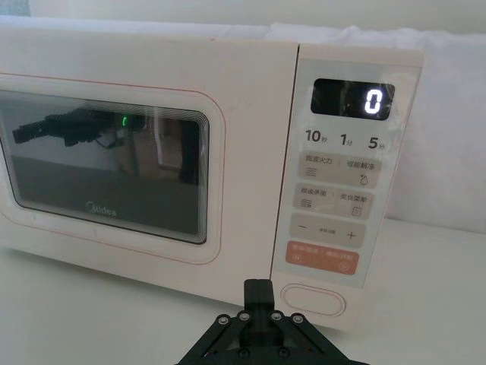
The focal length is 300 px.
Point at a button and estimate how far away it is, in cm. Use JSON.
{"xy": [313, 300], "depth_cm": 26.7}
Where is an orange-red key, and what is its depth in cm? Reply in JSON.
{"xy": [323, 258], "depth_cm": 25.0}
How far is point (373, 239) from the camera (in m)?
0.23
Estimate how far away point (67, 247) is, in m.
0.32
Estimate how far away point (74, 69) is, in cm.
24.3
